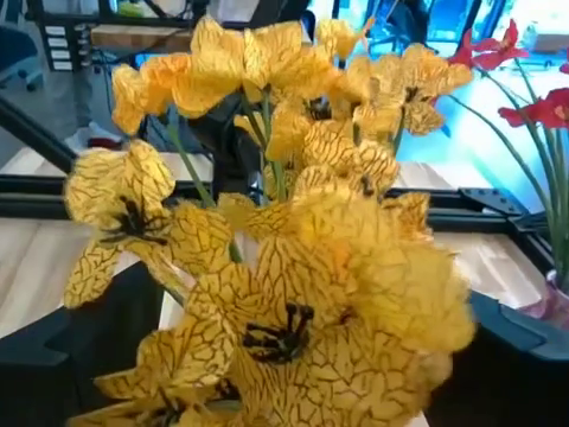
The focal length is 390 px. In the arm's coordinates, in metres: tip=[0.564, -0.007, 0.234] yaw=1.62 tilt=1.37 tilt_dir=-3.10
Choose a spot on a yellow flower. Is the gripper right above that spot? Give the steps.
Yellow flower: at (119, 185)
Where the gripper would land: below the picture
Error right in the picture ≈ -0.038 m
Error up in the picture ≈ -0.011 m (measured parallel to the ground, though from here the point appears above the landing spot)
Picture right, in the arm's axes = (cos(yaw), sin(yaw)) = (cos(1.62), sin(1.62)) = (-0.049, 0.999)
Picture up, in the arm's axes = (-sin(yaw), cos(yaw)) = (-0.999, -0.049)
Move = error right × picture right + error up × picture up = -0.038 × (-0.049, 0.999) + (-0.011) × (-0.999, -0.049) = (0.013, -0.037) m
Goal = tip + move = (0.564, -0.007) + (0.013, -0.037) = (0.577, -0.044) m
Length of the move = √(0.013² + (-0.037)²) = 0.039 m
Lined up (within 0.02 m)? 0.039 ≥ 0.02, so no
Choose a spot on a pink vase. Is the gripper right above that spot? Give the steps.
Pink vase: at (556, 308)
Where the gripper would land: below the picture
Error right in the picture ≈ 0.234 m
Error up in the picture ≈ 0.124 m
Picture right, in the arm's axes = (cos(yaw), sin(yaw)) = (cos(1.62), sin(1.62)) = (-0.049, 0.999)
Picture up, in the arm's axes = (-sin(yaw), cos(yaw)) = (-0.999, -0.049)
Move = error right × picture right + error up × picture up = 0.234 × (-0.049, 0.999) + 0.124 × (-0.999, -0.049) = (-0.135, 0.228) m
Goal = tip + move = (0.564, -0.007) + (-0.135, 0.228) = (0.429, 0.221) m
Length of the move = √((-0.135)² + 0.228²) = 0.265 m
Lined up (within 0.02 m)? 0.265 ≥ 0.02, so no
